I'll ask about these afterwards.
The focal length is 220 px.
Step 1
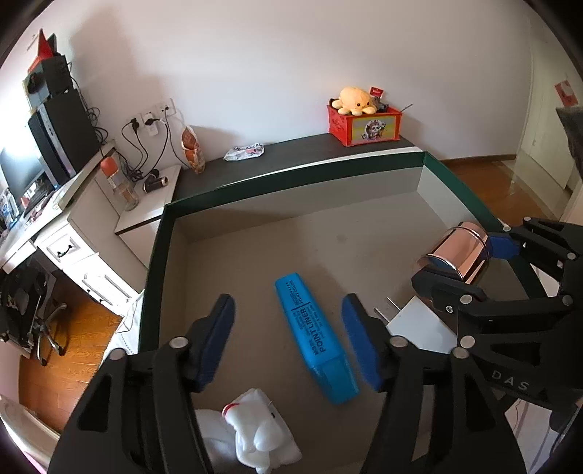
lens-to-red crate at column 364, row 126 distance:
89.0 cm
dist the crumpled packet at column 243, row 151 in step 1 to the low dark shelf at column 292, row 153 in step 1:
23.3 cm
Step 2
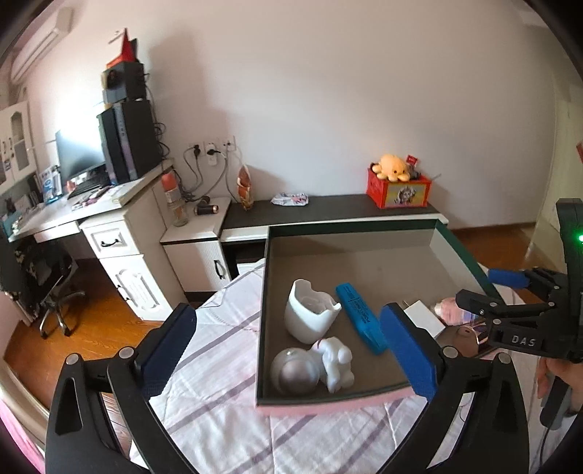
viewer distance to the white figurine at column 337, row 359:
15.9 cm
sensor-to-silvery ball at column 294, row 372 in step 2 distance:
15.8 cm
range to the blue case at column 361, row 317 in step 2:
22.6 cm
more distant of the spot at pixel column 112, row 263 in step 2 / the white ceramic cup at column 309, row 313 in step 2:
The spot at pixel column 112, row 263 in step 2
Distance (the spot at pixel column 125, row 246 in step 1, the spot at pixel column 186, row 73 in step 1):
81.4 cm
